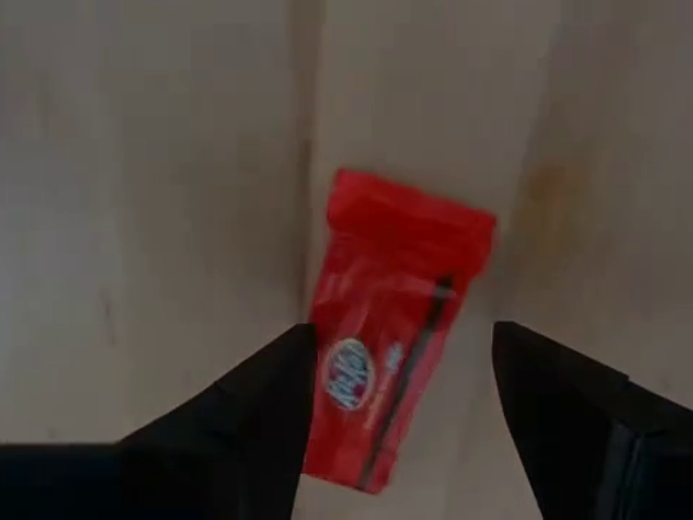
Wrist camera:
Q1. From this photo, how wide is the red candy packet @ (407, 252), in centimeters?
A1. roughly 3.4 centimeters

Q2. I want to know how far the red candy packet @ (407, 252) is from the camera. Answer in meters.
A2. roughly 0.108 meters

